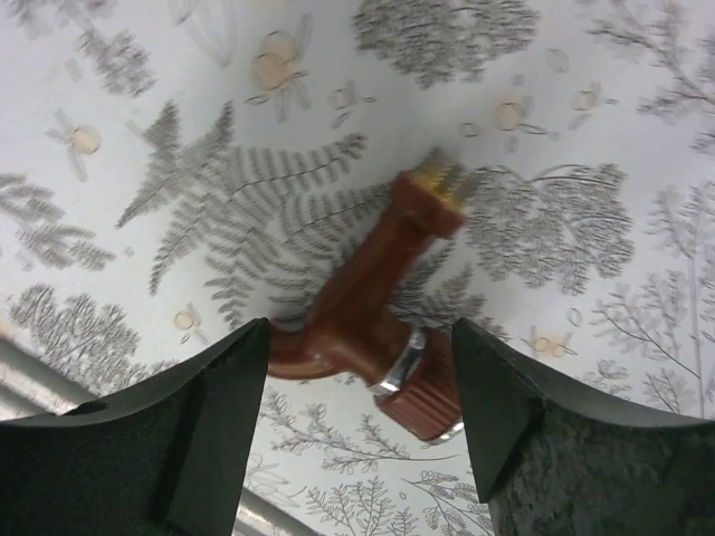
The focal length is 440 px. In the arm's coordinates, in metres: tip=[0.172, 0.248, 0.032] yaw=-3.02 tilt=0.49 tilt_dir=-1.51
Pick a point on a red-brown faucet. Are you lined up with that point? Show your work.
Red-brown faucet: pixel (351, 334)
Where the gripper would land: (359, 327)
Offset right in the image ≈ -0.002 m
Offset up in the image ≈ -0.002 m
Image right, in the arm's axes = (cos(yaw), sin(yaw)) = (cos(-3.02), sin(-3.02)) = (-0.993, -0.121)
Image up, in the arm's axes = (-sin(yaw), cos(yaw)) = (0.121, -0.993)
Move = offset right · image right + offset up · image up = -0.002 · (-0.993, -0.121) + (-0.002) · (0.121, -0.993) = (0.002, 0.002) m
Target = tip + move = (0.172, 0.248) + (0.002, 0.002) = (0.174, 0.250) m
Length of the move = √(0.002² + 0.002²) = 0.003 m
Lined up (within 0.02 m)? 0.003 < 0.02, so yes
